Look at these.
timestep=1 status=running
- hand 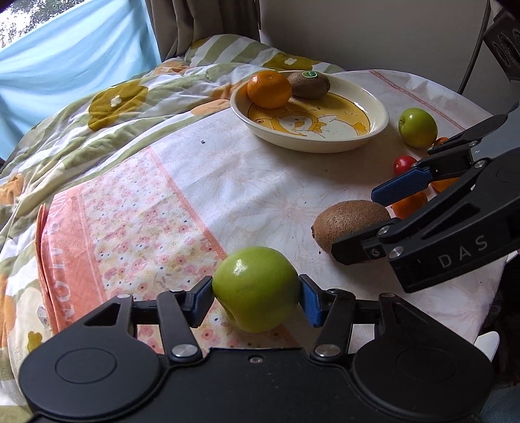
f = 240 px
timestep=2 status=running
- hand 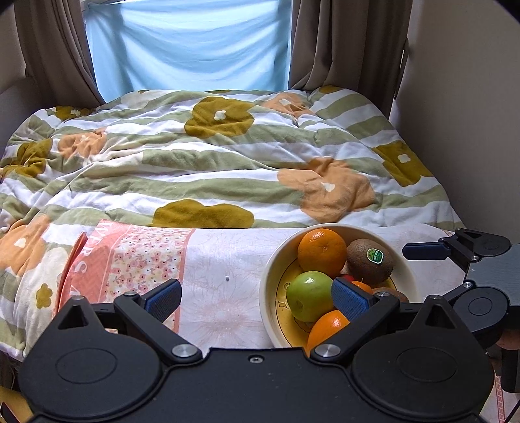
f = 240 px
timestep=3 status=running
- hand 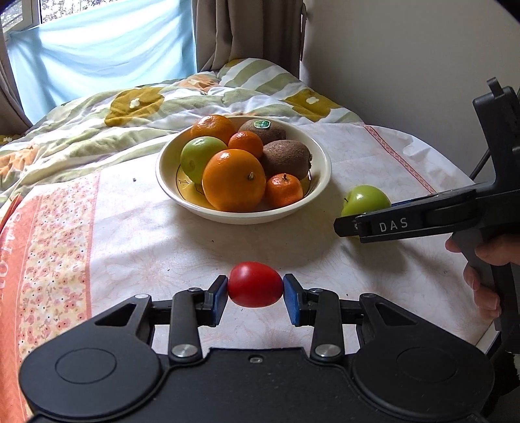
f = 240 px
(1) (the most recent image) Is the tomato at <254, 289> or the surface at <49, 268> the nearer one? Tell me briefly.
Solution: The tomato at <254, 289> is closest.
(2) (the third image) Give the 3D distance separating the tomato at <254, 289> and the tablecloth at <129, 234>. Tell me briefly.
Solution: Roughly 6.4 in.
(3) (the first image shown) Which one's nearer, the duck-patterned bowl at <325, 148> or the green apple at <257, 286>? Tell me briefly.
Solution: The nearer one is the green apple.
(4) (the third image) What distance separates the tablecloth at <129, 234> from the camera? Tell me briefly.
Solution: I'd estimate 9.0 in.
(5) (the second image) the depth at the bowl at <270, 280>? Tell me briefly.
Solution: Roughly 10.3 in.
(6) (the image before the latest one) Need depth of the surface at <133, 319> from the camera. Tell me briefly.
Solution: It's about 3.0 in away.
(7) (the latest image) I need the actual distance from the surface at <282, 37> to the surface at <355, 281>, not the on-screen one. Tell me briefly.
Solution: That's roughly 56.6 in.
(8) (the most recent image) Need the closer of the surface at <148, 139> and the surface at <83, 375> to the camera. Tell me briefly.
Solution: The surface at <83, 375>, I think.
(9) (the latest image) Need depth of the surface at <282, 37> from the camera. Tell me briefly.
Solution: Maybe 42.5 in.
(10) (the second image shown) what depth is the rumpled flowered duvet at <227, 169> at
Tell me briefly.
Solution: About 27.3 in from the camera.
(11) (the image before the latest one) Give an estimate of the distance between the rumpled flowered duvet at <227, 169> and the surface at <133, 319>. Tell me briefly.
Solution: Looks like 25.6 in.
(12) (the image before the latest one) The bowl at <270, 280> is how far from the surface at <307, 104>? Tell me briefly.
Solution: approx 39.5 in
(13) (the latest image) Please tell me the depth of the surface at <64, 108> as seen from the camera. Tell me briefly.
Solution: I'd estimate 31.8 in.
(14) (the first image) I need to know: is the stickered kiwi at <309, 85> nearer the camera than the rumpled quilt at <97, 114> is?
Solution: Yes.
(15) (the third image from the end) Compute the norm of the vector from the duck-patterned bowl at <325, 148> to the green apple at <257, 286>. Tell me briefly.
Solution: About 6.5 in, straight-line.
